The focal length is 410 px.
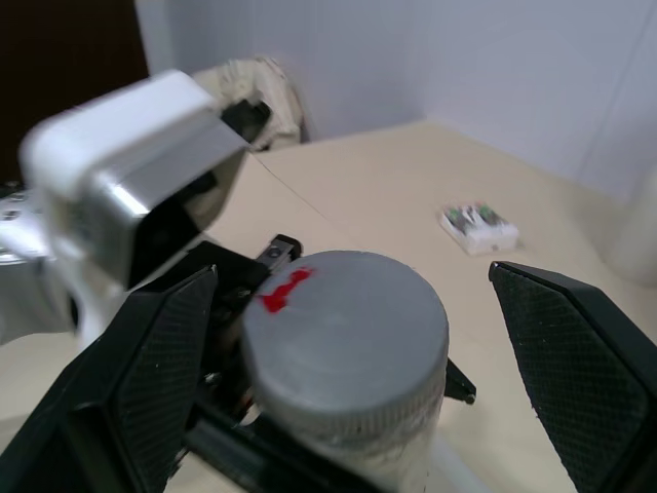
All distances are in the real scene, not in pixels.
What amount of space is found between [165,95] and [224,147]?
0.77 inches

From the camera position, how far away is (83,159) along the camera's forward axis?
0.088 metres

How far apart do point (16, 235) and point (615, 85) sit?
0.688m

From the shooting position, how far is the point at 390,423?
0.284 ft

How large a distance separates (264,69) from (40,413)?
1.071 meters

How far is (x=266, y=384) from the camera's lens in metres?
0.088

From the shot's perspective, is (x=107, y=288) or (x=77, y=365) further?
(x=107, y=288)

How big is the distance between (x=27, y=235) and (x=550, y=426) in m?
0.172

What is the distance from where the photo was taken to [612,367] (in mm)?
62

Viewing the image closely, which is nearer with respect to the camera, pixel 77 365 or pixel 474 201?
pixel 77 365

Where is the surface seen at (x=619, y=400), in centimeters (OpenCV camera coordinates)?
(4.5, 2.4, 6.1)

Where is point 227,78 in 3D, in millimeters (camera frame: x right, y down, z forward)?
(-252, -434, 1054)

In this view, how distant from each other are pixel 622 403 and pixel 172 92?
113mm

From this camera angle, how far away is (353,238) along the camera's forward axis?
18.26 inches

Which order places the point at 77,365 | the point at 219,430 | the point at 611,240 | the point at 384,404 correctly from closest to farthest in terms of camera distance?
the point at 77,365, the point at 384,404, the point at 219,430, the point at 611,240

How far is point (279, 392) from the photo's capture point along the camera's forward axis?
8.6 cm

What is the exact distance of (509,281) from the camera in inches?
3.72

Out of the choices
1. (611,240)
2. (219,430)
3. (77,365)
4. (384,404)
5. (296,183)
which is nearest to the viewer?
(77,365)

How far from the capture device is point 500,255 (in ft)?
1.479

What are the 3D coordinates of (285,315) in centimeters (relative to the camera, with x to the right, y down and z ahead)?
(-0.9, 1.7, 9.8)

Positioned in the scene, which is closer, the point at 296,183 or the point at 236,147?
the point at 236,147

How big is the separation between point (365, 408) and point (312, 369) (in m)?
0.014

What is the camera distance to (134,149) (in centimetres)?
9.2
